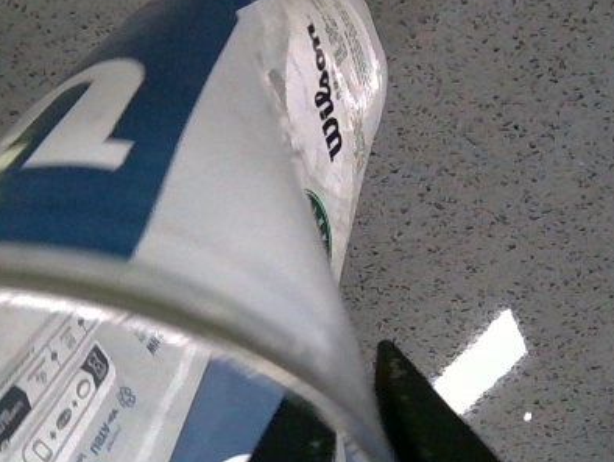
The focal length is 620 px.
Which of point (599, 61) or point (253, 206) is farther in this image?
point (599, 61)

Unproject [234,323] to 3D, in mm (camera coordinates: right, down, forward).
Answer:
(-8, 10, 68)

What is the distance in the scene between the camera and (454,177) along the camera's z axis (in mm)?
263

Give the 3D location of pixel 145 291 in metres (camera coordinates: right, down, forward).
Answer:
(-0.017, 0.006, 0.065)

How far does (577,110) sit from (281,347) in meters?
0.216

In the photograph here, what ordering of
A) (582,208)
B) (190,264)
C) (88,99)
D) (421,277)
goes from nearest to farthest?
(190,264) → (88,99) → (582,208) → (421,277)

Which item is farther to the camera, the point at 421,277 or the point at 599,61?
the point at 421,277

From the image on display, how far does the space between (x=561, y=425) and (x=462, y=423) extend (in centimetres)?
25.9

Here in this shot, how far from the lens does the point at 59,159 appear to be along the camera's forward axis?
78 millimetres

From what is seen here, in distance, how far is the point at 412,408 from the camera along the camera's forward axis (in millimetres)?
82

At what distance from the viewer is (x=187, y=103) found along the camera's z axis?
93mm

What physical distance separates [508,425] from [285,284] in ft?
0.884

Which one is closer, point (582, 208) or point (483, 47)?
point (483, 47)

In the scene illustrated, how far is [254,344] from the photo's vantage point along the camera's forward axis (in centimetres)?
6.7

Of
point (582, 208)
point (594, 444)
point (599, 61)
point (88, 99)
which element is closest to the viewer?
point (88, 99)

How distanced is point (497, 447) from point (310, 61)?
24.4cm

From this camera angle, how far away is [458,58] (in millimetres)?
244

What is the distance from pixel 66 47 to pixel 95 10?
0.022m

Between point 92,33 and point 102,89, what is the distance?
0.608 ft

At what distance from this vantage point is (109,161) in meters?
0.078

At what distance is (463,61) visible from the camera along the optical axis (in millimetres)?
244

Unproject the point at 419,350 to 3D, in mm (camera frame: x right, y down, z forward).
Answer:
(54, 57, 300)

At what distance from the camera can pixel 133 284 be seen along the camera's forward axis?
2.55 inches
